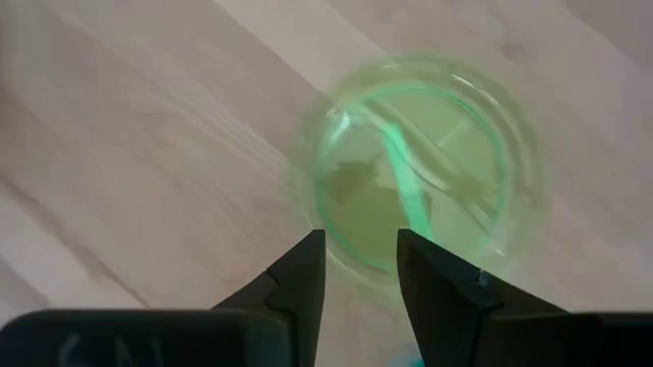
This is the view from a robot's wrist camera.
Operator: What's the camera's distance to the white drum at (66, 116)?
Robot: not in this picture
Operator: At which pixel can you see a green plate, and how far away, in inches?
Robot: (418, 167), 8 in
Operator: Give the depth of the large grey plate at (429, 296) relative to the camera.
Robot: no large grey plate visible
